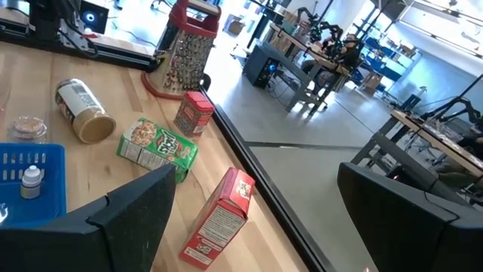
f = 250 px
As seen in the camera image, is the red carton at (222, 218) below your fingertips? yes
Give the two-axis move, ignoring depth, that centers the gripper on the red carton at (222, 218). left by 0.032 m; down by 0.137 m
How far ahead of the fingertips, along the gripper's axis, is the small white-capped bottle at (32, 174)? approximately 0.154 m
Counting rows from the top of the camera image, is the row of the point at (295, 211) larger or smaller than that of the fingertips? larger
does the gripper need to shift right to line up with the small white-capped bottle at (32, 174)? no
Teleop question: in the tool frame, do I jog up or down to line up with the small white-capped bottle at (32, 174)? down
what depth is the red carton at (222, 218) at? approximately 0.286 m
